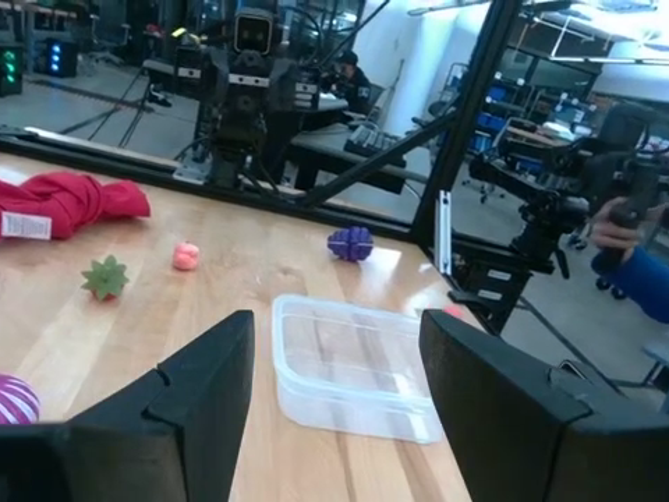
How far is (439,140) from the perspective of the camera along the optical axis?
80.8cm

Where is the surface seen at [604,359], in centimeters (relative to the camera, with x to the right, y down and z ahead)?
(139.1, 56.1, 242.4)

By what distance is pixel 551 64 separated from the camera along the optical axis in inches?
157.85

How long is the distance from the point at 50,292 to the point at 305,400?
0.254 metres

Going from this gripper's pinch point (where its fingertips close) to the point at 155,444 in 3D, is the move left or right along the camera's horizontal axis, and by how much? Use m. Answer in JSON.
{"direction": "left", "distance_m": 0.022}

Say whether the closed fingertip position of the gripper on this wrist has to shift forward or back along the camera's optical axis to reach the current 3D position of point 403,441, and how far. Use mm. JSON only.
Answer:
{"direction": "forward", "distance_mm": 243}

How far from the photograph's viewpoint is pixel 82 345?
0.340 meters

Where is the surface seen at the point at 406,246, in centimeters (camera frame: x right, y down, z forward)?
(12.4, -0.8, 80.4)

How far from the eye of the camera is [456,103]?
2.570 feet

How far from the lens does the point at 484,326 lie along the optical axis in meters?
0.594

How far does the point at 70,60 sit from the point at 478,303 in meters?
4.749

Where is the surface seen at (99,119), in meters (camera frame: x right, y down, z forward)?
(-1.956, -1.097, 3.611)

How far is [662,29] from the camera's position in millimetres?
3680

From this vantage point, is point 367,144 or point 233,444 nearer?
point 233,444

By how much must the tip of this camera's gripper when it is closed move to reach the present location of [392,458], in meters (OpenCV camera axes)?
(0.040, 0.132, 0.223)

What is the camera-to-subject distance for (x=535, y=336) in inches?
96.14

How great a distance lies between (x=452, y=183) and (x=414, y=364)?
18.47 inches

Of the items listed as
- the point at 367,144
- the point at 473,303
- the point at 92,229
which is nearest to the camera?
the point at 92,229

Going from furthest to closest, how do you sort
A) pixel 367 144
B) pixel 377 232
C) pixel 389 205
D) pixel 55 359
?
1. pixel 367 144
2. pixel 389 205
3. pixel 377 232
4. pixel 55 359

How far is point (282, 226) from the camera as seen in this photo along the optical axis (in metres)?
0.715

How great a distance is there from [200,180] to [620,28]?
4.290m

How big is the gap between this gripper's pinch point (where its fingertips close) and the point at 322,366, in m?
0.312

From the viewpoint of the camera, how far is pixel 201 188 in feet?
2.410

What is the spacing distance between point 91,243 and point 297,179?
0.691 m

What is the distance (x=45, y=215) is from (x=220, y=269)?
194 mm

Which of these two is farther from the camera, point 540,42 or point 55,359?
point 540,42

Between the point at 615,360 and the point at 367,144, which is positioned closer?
the point at 367,144
